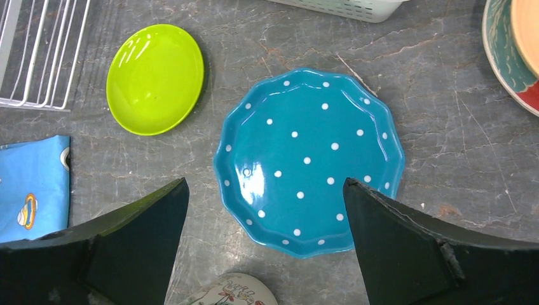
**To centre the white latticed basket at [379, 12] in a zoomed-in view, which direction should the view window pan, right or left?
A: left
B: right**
B

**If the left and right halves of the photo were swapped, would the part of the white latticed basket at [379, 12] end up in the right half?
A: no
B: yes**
A

